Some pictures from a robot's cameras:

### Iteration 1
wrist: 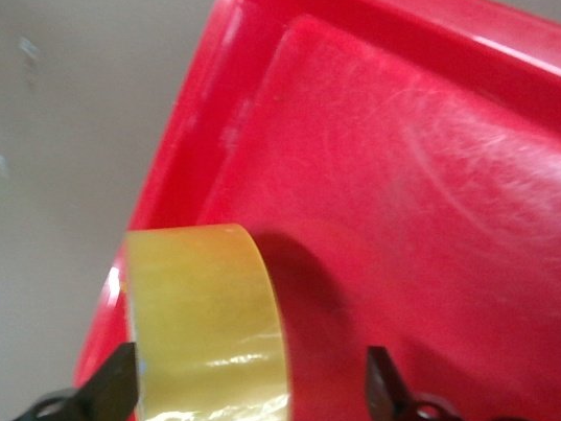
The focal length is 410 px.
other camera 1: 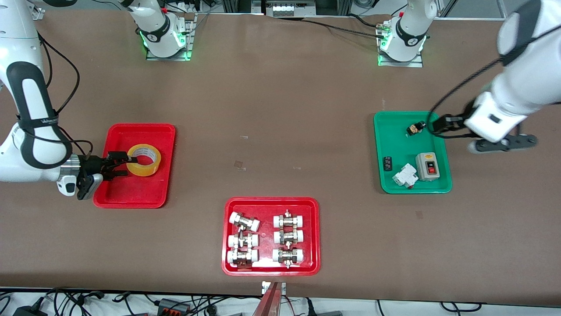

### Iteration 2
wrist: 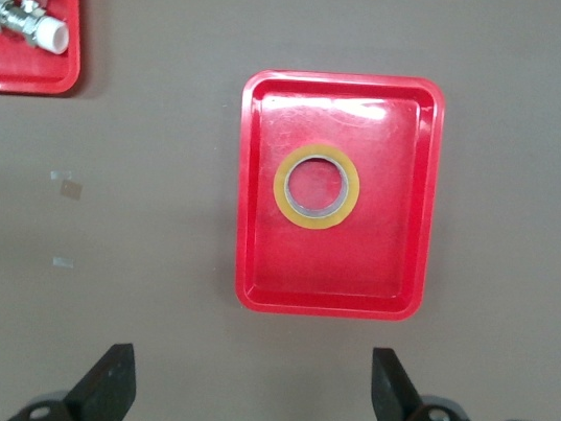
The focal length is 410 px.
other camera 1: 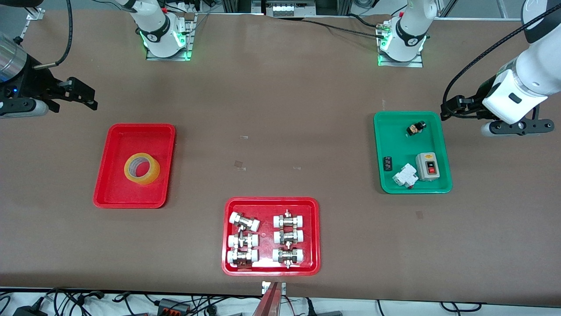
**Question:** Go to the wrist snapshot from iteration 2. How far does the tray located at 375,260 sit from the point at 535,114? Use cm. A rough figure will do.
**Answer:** Somewhere around 29 centimetres.

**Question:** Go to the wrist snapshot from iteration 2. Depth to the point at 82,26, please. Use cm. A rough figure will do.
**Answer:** Around 55 centimetres.

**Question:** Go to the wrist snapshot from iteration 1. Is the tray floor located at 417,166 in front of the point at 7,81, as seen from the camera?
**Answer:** Yes.

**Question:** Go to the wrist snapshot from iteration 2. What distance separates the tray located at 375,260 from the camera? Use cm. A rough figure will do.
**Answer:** 59 centimetres or so.

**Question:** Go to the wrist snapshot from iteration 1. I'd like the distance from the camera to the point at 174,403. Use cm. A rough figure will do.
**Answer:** The depth is 14 centimetres.

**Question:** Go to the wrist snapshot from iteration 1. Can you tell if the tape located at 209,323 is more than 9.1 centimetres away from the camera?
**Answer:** Yes.

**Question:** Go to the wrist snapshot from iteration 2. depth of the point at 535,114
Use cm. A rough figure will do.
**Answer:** Around 54 centimetres.

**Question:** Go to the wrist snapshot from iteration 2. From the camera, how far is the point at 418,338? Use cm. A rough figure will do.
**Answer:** The depth is 60 centimetres.

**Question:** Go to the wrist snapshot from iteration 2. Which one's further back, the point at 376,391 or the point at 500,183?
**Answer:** Probably the point at 500,183.

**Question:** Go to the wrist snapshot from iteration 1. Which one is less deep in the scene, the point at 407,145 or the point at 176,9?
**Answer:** The point at 407,145 is the nearer one.

